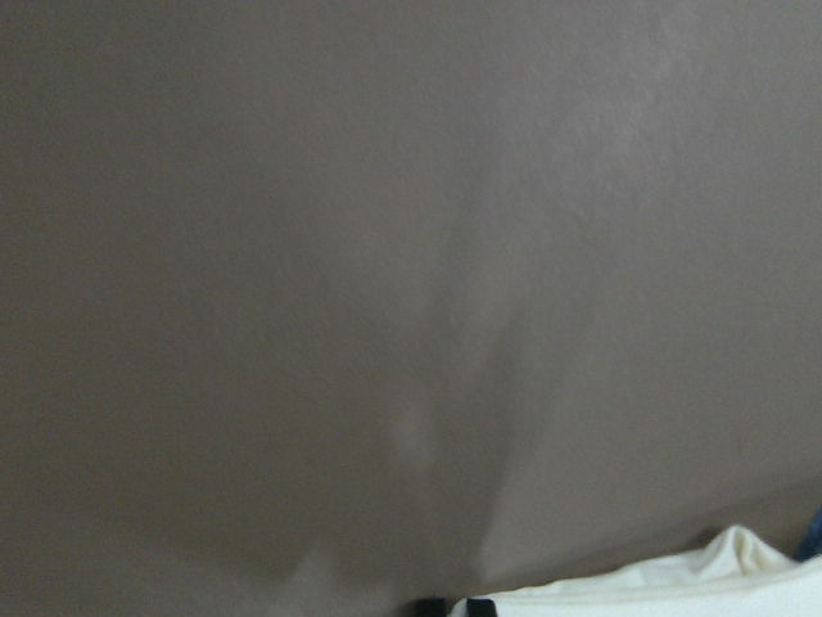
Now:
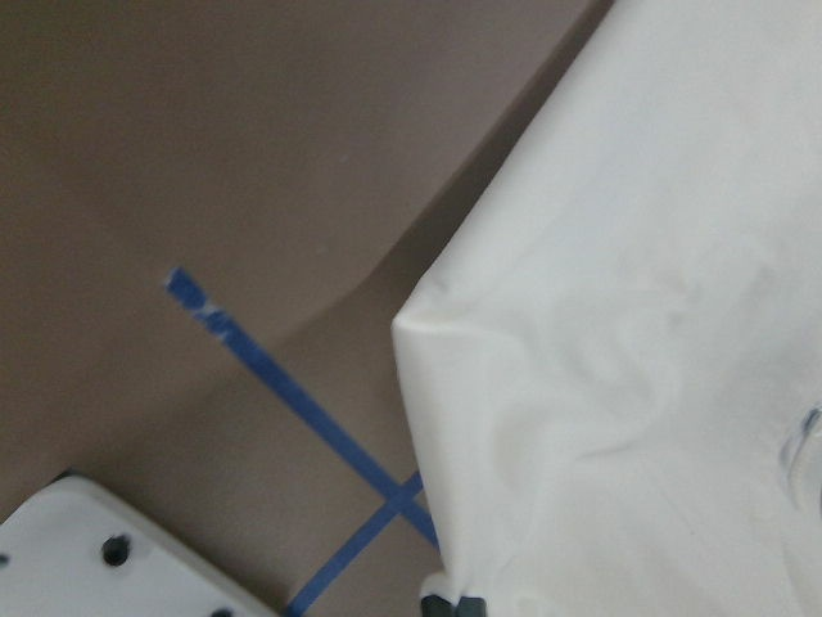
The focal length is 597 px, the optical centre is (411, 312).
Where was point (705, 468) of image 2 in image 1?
out of view
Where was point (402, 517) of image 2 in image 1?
out of view
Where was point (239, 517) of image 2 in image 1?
out of view
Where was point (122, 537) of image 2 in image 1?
out of view
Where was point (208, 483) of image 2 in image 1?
out of view
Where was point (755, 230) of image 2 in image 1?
out of view
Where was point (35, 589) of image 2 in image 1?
out of view
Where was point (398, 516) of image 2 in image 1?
out of view
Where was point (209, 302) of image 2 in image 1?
out of view
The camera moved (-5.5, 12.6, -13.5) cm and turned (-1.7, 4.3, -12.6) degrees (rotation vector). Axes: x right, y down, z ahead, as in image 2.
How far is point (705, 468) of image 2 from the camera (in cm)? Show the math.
Match in image 1: out of view, so can't triangulate
Depth by eye: about 33.5 cm
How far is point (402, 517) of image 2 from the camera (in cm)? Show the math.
Match in image 1: out of view, so can't triangulate
Depth by eye: about 30.8 cm
